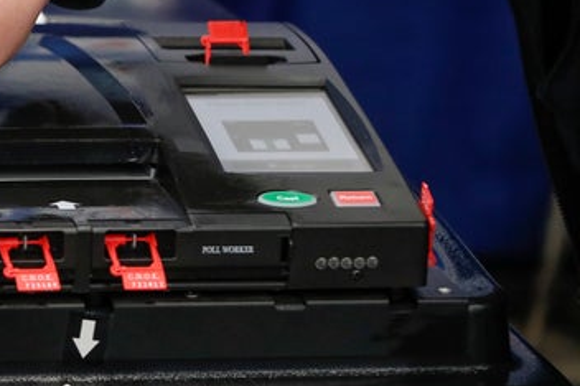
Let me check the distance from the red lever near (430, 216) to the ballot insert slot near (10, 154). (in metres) The distance is about 0.27 m.
